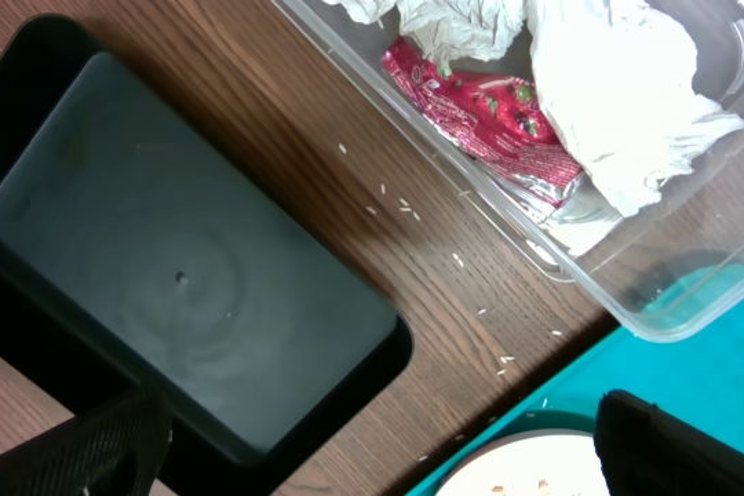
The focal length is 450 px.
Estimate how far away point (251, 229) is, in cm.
28.4
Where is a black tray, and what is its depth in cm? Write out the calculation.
Location: (26, 298)
Edge pixels: (41, 386), (237, 170)
Apparent size = √((237 - 41)² + (386 - 170)²) = 292 px
True size ≈ 18.7 cm
Distance = focal length × true size / apparent size = 450 × 18.7 / 292 = 28.8 cm
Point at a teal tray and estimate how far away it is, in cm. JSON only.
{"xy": [733, 379], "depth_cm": 29.1}
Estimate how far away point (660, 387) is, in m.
0.294
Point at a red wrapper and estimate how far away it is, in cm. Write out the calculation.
Location: (482, 110)
Edge pixels: (393, 45), (581, 174)
Apparent size = √((581 - 393)² + (174 - 45)²) = 228 px
True size ≈ 12.1 cm
Distance = focal length × true size / apparent size = 450 × 12.1 / 228 = 23.9 cm
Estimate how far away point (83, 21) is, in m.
0.264
